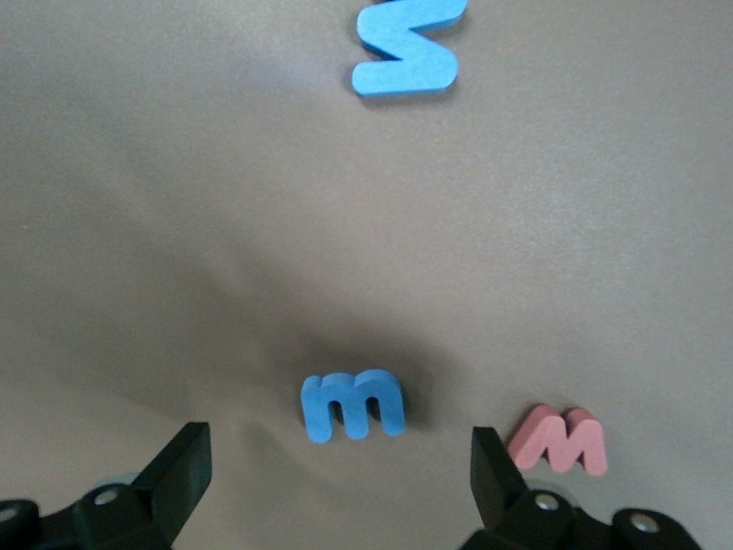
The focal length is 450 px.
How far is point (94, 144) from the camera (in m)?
0.14
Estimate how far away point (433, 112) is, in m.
0.14
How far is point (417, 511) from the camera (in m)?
0.18
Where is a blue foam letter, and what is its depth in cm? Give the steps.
Location: (347, 390)
Opposite edges: (349, 375), (356, 438)
Span in pixels = √((356 - 349)² + (438 - 375)²) = 63 px
Real span ≈ 2.4 cm
Distance from the camera = focal length × real span / span in pixels = 450 × 2.4 / 63 = 17.1 cm
